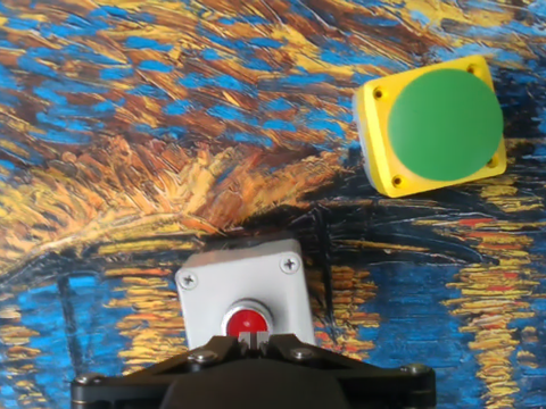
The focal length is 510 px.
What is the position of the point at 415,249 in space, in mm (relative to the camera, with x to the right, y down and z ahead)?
(103, 32, 373)

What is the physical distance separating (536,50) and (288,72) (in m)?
0.17

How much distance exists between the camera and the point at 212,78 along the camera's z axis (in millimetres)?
366

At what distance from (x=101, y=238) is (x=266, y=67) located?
6.86 inches

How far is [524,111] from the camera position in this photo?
36.0 cm

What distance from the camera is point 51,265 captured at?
38.5 centimetres

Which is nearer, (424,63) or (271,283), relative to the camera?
(271,283)

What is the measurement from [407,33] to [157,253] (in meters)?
0.24

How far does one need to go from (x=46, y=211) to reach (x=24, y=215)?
0.055ft

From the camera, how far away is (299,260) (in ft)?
0.98

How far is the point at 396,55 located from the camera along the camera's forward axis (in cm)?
36.0

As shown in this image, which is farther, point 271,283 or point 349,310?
point 349,310

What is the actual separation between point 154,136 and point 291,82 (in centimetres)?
10.7

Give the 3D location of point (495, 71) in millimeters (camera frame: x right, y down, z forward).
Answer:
(153, -92, 357)

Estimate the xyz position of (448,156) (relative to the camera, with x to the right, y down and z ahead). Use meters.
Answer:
(0.097, -0.027, 0.285)

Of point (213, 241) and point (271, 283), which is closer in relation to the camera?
point (271, 283)

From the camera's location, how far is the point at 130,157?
37.4 cm

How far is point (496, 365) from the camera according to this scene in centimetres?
38.1

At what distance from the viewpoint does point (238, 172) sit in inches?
14.65

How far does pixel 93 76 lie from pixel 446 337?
318 millimetres

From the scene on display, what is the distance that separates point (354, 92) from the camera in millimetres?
365
